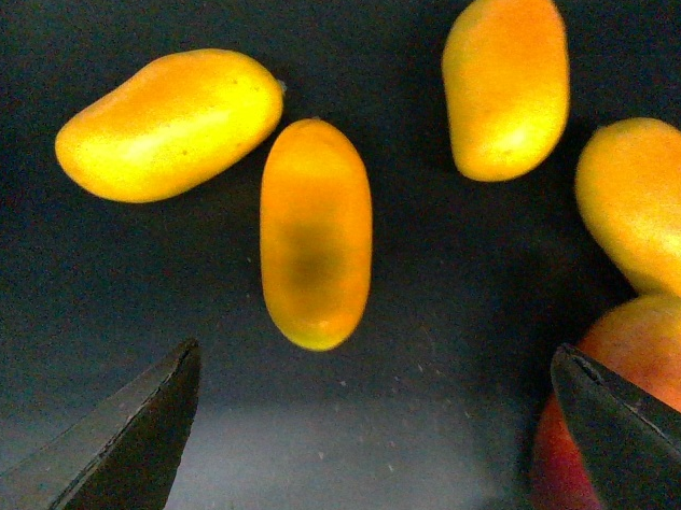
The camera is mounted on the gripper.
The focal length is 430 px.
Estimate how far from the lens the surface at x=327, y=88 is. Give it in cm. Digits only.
25.4
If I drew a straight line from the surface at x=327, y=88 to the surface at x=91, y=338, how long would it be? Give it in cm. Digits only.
19.0
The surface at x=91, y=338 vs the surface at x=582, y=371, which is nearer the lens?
surface at x=582, y=371
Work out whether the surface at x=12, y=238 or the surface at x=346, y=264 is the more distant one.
surface at x=12, y=238
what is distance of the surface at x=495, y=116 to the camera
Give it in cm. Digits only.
19.8
